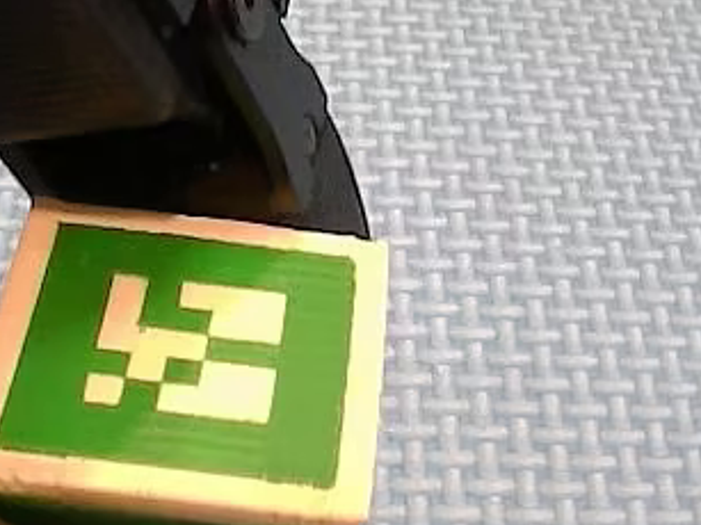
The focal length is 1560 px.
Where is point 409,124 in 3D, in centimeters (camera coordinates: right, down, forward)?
(0.8, -1.9, 21.5)

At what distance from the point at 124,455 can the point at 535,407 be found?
0.076m

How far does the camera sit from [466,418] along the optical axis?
0.177 meters

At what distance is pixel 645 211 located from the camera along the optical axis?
20.6 cm

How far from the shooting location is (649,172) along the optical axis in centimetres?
21.2

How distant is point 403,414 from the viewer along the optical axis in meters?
0.176

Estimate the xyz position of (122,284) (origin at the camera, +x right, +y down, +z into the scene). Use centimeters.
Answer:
(-1.9, 0.2, 12.6)

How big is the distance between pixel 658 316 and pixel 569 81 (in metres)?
0.049

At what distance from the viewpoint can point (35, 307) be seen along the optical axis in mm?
123

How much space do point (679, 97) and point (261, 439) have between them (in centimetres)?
13.0

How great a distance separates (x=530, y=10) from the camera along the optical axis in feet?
0.785

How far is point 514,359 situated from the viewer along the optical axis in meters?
0.185

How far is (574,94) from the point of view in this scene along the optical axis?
8.83 inches

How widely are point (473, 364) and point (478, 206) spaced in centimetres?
2.9

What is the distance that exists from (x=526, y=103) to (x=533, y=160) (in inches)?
0.51

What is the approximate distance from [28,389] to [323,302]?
26 millimetres

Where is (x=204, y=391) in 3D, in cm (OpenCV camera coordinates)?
(-1.1, 1.0, 11.9)

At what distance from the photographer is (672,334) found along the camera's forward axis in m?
0.190
